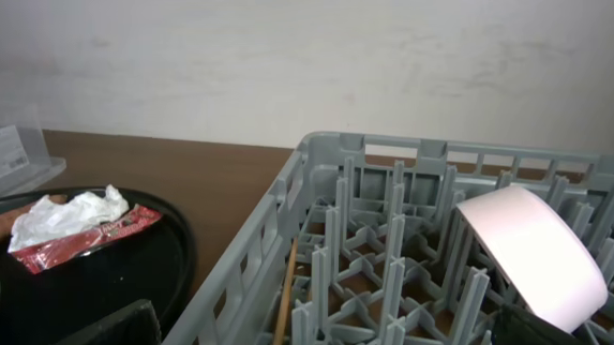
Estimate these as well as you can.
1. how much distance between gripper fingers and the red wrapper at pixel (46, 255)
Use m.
0.380 m
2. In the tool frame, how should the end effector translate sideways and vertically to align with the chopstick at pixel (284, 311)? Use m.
left 0.031 m, down 0.141 m
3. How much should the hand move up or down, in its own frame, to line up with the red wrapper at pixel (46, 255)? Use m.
down 0.134 m
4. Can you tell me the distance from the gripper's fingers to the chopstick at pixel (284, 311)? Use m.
0.209 m
